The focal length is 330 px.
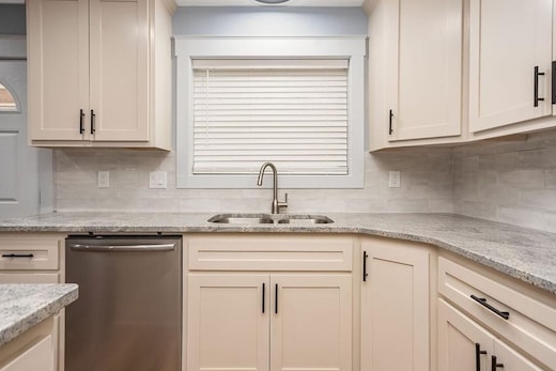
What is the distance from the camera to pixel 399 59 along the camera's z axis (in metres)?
2.00

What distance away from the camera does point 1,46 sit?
93.9 inches

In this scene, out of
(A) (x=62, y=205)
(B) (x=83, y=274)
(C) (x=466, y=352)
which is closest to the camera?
(C) (x=466, y=352)

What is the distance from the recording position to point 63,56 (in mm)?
2050

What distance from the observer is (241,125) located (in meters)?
2.49

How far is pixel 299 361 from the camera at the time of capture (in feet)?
5.85

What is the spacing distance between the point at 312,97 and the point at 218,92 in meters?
0.69

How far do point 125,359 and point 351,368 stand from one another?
47.6 inches

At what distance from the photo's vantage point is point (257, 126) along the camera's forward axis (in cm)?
249

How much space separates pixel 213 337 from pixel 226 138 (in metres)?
1.36

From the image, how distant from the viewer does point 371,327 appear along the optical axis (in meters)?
1.72

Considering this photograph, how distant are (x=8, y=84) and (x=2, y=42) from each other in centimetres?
30

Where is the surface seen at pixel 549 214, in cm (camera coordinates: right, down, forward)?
(128, 14, 158)

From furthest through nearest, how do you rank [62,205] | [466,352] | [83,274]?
1. [62,205]
2. [83,274]
3. [466,352]

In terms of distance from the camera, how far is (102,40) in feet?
6.70

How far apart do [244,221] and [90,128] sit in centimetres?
113

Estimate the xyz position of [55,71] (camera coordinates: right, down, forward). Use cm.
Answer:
(-135, -69, 205)

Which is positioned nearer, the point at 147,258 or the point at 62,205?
the point at 147,258

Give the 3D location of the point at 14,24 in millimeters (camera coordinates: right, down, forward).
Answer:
(-1856, -1134, 2382)

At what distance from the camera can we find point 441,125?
1.83 m

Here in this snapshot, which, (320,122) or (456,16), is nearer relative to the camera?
(456,16)

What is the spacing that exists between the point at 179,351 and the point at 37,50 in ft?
6.41
